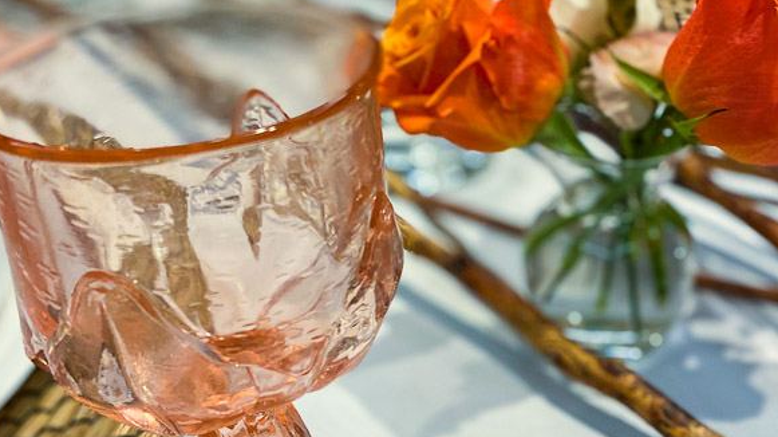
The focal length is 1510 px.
Input: I'd like to know which is nearer the camera: the clear glass bud vase at (612, 259) or the goblet rim at (150, 152). Reply in plain English.
Output: The goblet rim.
Input: I'd like to know which is nearer the camera: the floral arrangement at (630, 87) or the spot at pixel (332, 161). Reply in plain English.
Output: The spot at pixel (332, 161).
Input: I'd like to know which is nearer the camera: the pink glass goblet at (213, 299) or the spot at pixel (520, 111). Reply in plain English.
Output: The pink glass goblet at (213, 299).
Input: The spot at pixel (173, 337) is how far from the camera? Reply in plain English.
Output: The depth is 34.3 cm.
Input: Report the depth value at the spot at pixel (713, 73). Reply in plain English.
Output: About 38.4 cm from the camera.
Input: How far from the pink glass goblet at (213, 299) is the clear glass bud vase at (612, 259)? Reply in plain English.
Output: Somewhere around 16.5 cm.
Input: need distance the floral arrangement at (630, 87) to the goblet rim at (150, 152)
Reply in plain English.
Output: Roughly 15.3 cm in a straight line.
Input: need distance the spot at pixel (713, 73) to the spot at pixel (332, 161)
Reply in plain English.
Output: I'd say 10.5 cm.
